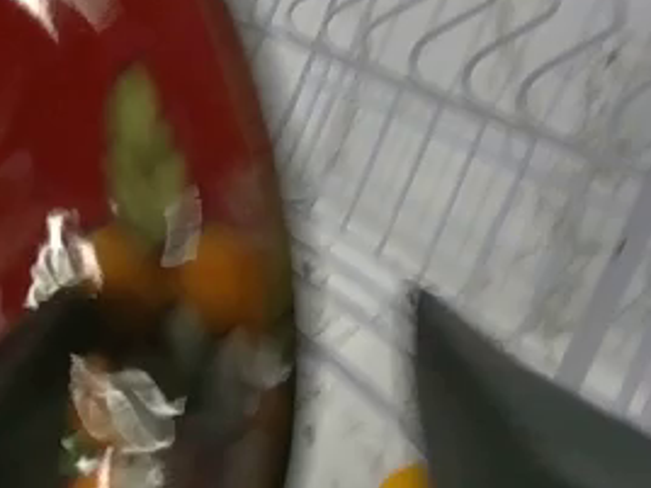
Q1. Given the point at (112, 190) and the point at (15, 239), return the one closer to the camera. Answer in a sentence.
A1. Looking at the point at (112, 190) and the point at (15, 239), what sits nearer the lens is the point at (112, 190).

Q2. From where this photo was taken, how far away is the point at (623, 151), in mm? Answer in a sentence.
A2. Looking through the camera, the point at (623, 151) is about 374 millimetres away.

Q3. Compared with the point at (416, 360), is the point at (346, 275) farther from the camera? Answer yes or no.
A3. Yes.

